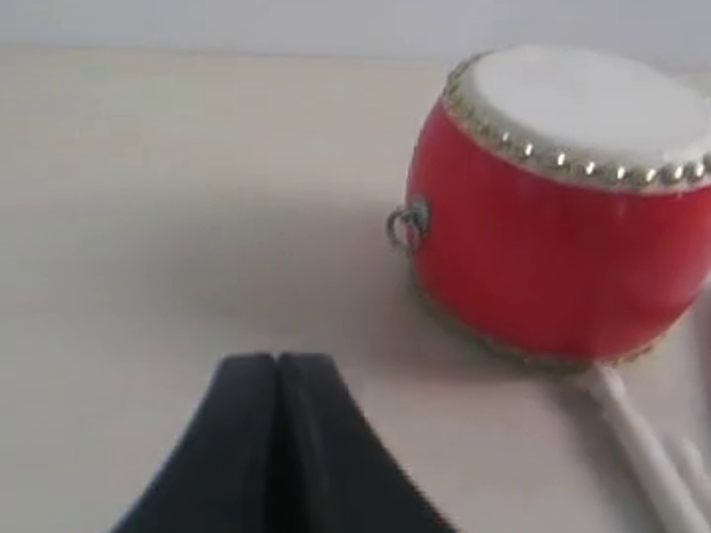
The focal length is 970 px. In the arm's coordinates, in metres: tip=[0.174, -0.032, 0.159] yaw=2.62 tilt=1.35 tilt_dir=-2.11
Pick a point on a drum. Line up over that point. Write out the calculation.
Drum: at (567, 207)
Spot straight below the gripper: below the image
Offset right in the image: about 0.129 m
Offset up in the image: about 0.227 m
Image right, in the arm's axes = (cos(yaw), sin(yaw)) = (cos(2.62), sin(2.62)) = (-0.867, 0.498)
Image up, in the arm's axes = (-sin(yaw), cos(yaw)) = (-0.498, -0.867)
Move = offset right * image right + offset up * image up = 0.129 * (-0.867, 0.498) + 0.227 * (-0.498, -0.867) = (-0.225, -0.133) m
Target = tip + move = (0.174, -0.032) + (-0.225, -0.133) = (-0.051, -0.165) m
Length of the move = sqrt((-0.225)^2 + (-0.133)^2) = 0.261 m
Lined up already (within 0.02 m)? 0.261 >= 0.02, so no
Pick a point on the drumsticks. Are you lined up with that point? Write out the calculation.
Drumsticks: at (694, 530)
Spot straight below the gripper: below the image
Offset right in the image: about 0.177 m
Offset up in the image: about 0.144 m
Image right, in the arm's axes = (cos(yaw), sin(yaw)) = (cos(2.62), sin(2.62)) = (-0.867, 0.498)
Image up, in the arm's axes = (-sin(yaw), cos(yaw)) = (-0.498, -0.867)
Move = offset right * image right + offset up * image up = 0.177 * (-0.867, 0.498) + 0.144 * (-0.498, -0.867) = (-0.225, -0.037) m
Target = tip + move = (0.174, -0.032) + (-0.225, -0.037) = (-0.051, -0.069) m
Length of the move = sqrt((-0.225)^2 + (-0.037)^2) = 0.228 m
Lined up (within 0.02 m)? 0.228 >= 0.02, so no
